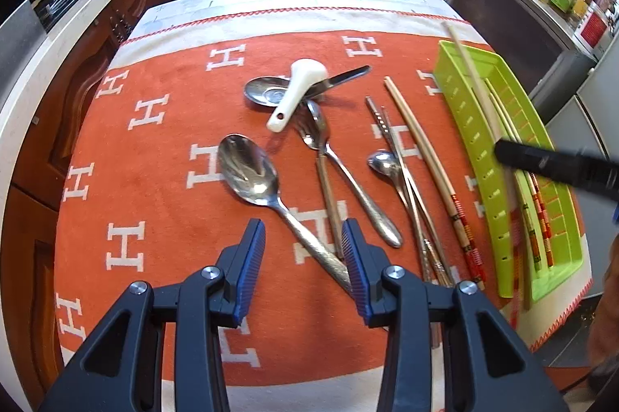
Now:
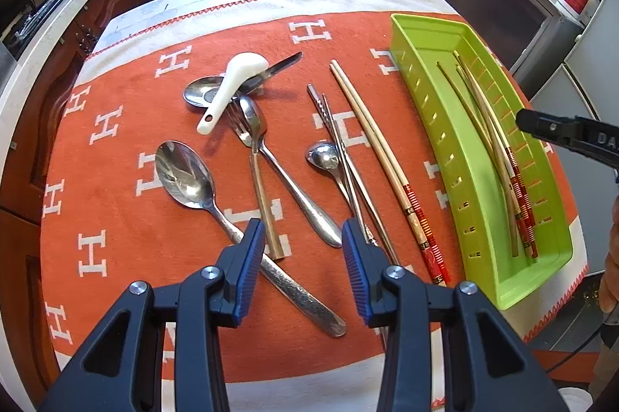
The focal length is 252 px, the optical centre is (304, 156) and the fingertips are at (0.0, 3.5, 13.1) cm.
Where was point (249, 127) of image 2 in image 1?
[315, 130]
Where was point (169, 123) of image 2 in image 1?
[225, 118]
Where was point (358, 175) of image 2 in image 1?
[413, 183]
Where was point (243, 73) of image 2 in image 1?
[310, 79]
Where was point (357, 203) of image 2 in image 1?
[415, 208]
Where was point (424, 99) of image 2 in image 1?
[467, 120]
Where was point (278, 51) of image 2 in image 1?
[335, 61]
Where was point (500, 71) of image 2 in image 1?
[527, 100]
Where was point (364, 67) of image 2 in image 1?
[413, 86]
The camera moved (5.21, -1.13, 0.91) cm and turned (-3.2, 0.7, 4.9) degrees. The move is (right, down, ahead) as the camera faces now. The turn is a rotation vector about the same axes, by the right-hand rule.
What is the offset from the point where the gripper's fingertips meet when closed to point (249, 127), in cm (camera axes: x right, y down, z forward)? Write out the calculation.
In image 1: (315, 130)
Lens distortion: small
Without the rotation = (315, 130) rotated by (3.2, -0.7, -4.9) degrees = (309, 115)
Shift in x = 309 - 249 = 60 px
Pixels from centre = 309 - 304 = 5 px
Depth = (focal length * move right - pixels from centre * move ahead) / shift = (252 * 5.21 - 5 * 0.91) / 60 = (1312.92 - 4.55) / 60 = 1308.37 / 60 = 21.8 cm
Right of the camera ≈ -4.9 cm
Down from the camera ≈ -2.6 cm
From the fingertips = (right, down, depth) - fingertips = (-4.9, -2.6, 21.8) - (0.0, 3.5, 13.1) = (-4.9, -6.1, 8.7) cm
Would the fingertips close on that exact spot? no
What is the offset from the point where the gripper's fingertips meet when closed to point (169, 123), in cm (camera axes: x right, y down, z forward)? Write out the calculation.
In image 1: (225, 118)
Lens distortion: too large to triangulate
Depth by eye ≈ 22.6 cm
Right of the camera ≈ -13.5 cm
Down from the camera ≈ -3.3 cm
From the fingertips = (right, down, depth) - fingertips = (-13.5, -3.3, 22.6) - (0.0, 3.5, 13.1) = (-13.5, -6.8, 9.5) cm
Would the fingertips close on that exact spot? no
